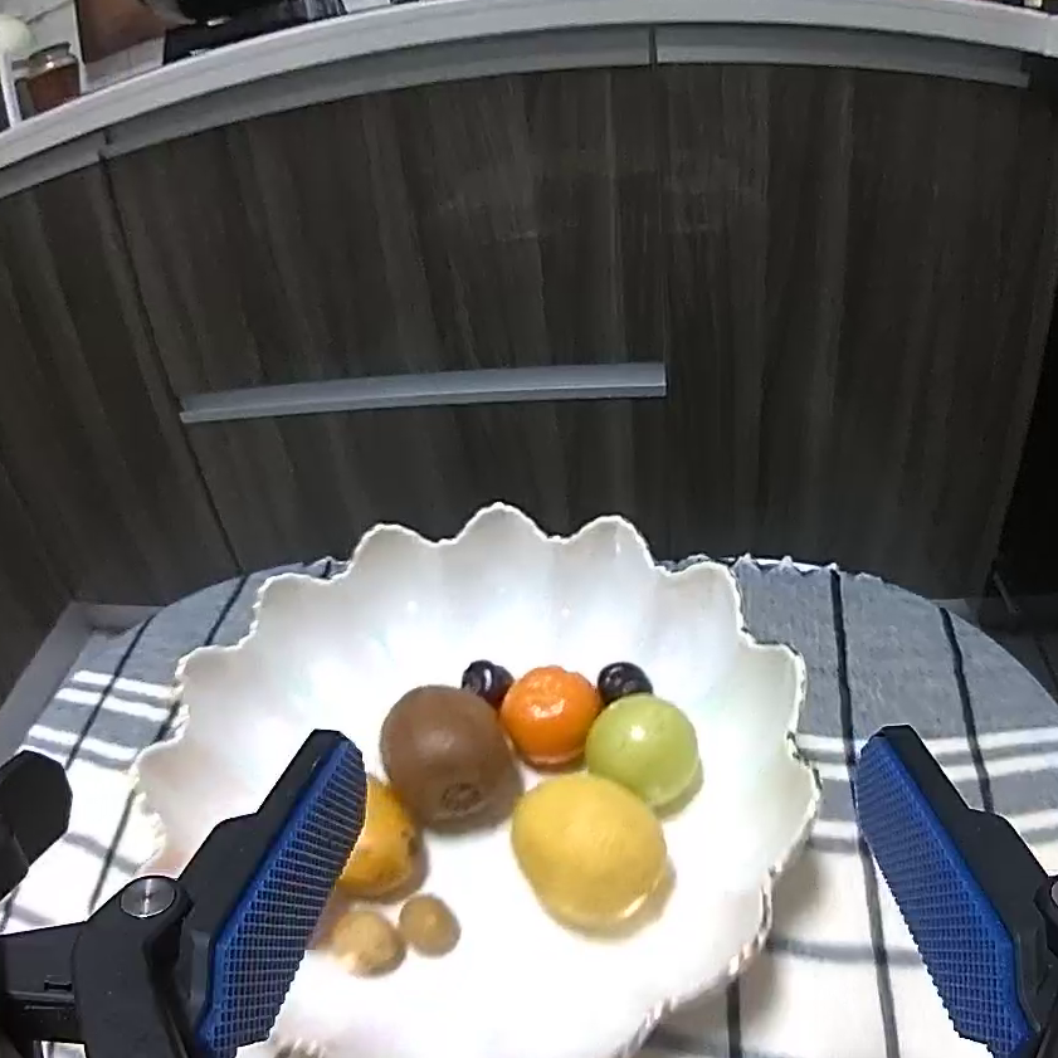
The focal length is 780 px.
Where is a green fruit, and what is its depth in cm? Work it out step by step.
Location: (644, 747)
Endpoints: (597, 718), (697, 774)
Size in the image = √((697 - 597)² + (774 - 718)²) = 115 px
Physical size ≈ 4.7 cm
Depth = focal length · physical size / size in the image = 780 · 4.7 / 115 = 31.9 cm
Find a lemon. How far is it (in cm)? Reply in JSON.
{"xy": [585, 847], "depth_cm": 26.4}
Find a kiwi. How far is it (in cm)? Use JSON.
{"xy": [451, 754], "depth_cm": 30.3}
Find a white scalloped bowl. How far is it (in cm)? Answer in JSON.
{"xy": [726, 671], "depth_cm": 33.8}
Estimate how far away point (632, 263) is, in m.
0.72
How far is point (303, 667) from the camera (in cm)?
36.6
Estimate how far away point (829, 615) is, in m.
0.42
